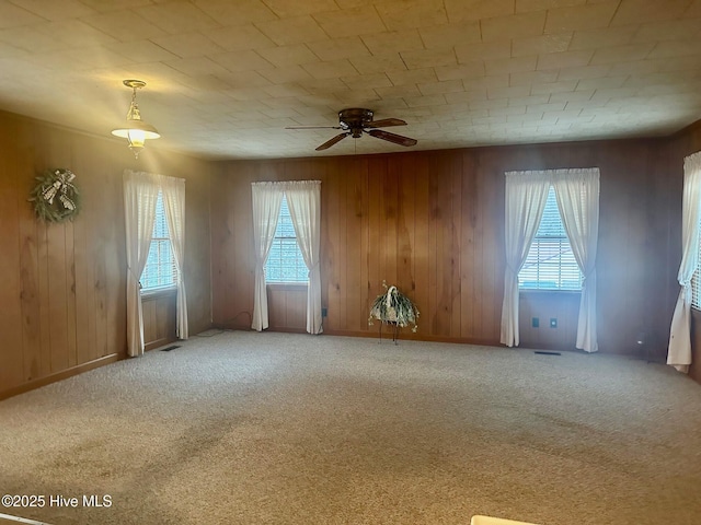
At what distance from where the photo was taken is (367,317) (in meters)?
6.51

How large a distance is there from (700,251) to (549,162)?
191 centimetres

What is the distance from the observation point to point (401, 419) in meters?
3.61

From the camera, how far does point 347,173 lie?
255 inches

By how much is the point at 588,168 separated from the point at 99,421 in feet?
18.8

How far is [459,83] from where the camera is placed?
334 centimetres

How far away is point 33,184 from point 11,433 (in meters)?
2.29

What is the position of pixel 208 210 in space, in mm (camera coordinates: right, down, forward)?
(-2192, -804, 7020)

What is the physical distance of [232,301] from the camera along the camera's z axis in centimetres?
707

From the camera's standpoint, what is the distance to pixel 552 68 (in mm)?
3027

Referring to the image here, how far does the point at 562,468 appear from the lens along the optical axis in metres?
2.83

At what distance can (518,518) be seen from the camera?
7.68 feet

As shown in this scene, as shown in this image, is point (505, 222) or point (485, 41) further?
point (505, 222)

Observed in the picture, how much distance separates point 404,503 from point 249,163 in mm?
5566

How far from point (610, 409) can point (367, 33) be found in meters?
3.49

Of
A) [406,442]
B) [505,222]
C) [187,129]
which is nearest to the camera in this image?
[406,442]

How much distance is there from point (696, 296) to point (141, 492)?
5.16 metres

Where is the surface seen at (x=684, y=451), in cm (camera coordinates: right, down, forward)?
(224, 127, 305)

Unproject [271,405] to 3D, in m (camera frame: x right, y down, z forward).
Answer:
(-0.68, 1.23, 3.91)

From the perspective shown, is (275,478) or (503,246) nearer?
(275,478)

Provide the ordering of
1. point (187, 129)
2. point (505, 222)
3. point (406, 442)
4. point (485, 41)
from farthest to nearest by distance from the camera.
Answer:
1. point (505, 222)
2. point (187, 129)
3. point (406, 442)
4. point (485, 41)

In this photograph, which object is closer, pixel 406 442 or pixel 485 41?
pixel 485 41

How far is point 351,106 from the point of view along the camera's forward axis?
389 cm
